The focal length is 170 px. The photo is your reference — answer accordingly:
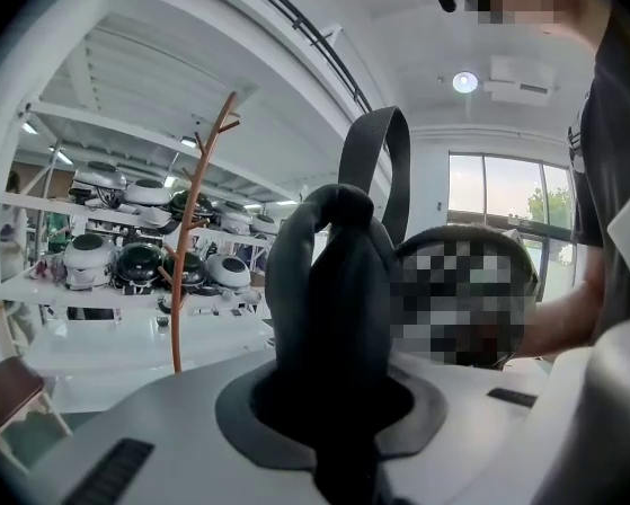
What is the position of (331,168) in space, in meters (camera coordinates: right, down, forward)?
(0.286, -1.515, 2.889)

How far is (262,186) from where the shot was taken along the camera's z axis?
1264 mm

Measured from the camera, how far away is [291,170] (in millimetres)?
3313

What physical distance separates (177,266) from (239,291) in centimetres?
70.8

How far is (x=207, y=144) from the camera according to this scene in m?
0.576

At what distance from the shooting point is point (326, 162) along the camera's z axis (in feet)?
8.966

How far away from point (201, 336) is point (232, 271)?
64.2 cm

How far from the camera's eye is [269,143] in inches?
97.16

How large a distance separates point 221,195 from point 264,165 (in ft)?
6.617

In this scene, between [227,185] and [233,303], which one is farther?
[227,185]

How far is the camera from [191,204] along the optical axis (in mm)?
580

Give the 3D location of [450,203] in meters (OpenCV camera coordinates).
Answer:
(3.533, -1.353, 3.638)

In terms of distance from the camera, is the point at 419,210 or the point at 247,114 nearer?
the point at 247,114

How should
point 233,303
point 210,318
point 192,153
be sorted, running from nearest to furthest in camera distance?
point 192,153 → point 233,303 → point 210,318

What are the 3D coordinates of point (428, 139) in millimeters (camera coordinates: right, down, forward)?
(3044, -3185, 3625)

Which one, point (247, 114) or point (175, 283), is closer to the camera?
point (175, 283)

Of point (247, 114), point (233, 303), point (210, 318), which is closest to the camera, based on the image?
point (233, 303)

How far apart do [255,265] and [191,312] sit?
87.1cm

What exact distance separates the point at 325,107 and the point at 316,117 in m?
0.147

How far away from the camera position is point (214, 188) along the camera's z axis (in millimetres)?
1546

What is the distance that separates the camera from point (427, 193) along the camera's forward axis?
12.513 ft

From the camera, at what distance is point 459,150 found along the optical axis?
3.427 meters

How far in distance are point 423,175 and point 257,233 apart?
4.580m
